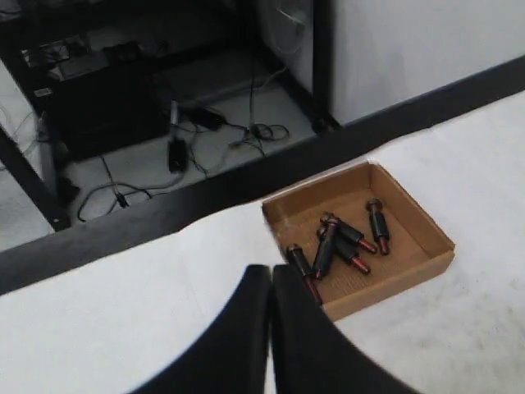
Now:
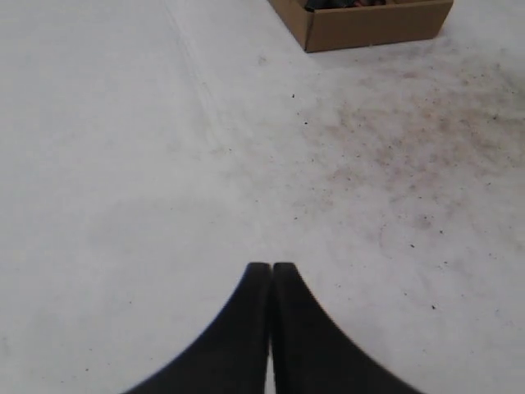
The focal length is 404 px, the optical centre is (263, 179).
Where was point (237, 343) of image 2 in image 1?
on the gripper
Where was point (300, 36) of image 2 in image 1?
hidden
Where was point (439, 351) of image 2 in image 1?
out of view
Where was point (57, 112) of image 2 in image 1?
out of view
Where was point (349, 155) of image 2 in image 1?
out of view
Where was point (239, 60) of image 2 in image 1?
hidden
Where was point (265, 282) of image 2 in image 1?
on the gripper
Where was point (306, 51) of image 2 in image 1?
hidden
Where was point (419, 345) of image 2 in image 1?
out of view
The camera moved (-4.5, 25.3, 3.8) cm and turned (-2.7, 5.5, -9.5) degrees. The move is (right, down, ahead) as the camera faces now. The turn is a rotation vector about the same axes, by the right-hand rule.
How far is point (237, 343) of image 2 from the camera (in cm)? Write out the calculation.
Match in image 1: it moves with the camera, so can't triangulate
Depth ≈ 7.5 cm
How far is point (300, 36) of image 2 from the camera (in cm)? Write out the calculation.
Match in image 1: hidden, so can't triangulate
Depth ≈ 38.2 cm
